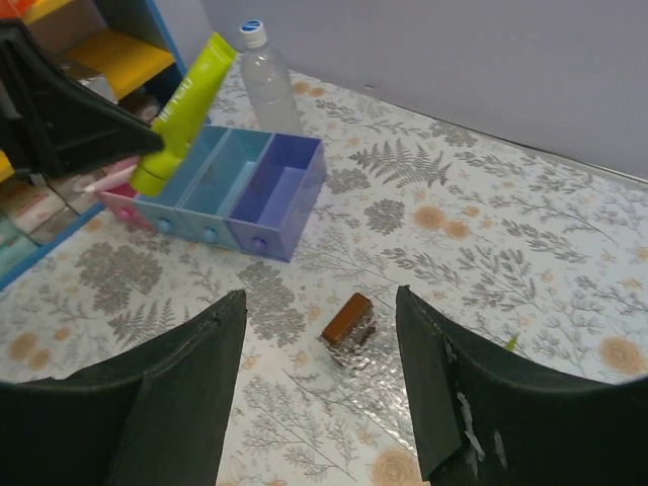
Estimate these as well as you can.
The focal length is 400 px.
What distance separates the blue box at x=233, y=182 from the camera? Report lengths in centimeters. Format: JSON
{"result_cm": 63.1}
What distance separates the tray at x=383, y=381 from the camera? Report lengths in centimeters. Format: JSON
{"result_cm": 43.3}
What distance separates the point at x=147, y=322 from the camera? Report lengths in centimeters. Format: JSON
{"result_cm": 52.1}
What distance separates the point at x=503, y=38 from the camera? Report lengths in centimeters. Format: JSON
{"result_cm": 52.2}
What distance separates the point at x=271, y=290 from the camera? Report lengths in centimeters. Format: JSON
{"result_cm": 51.9}
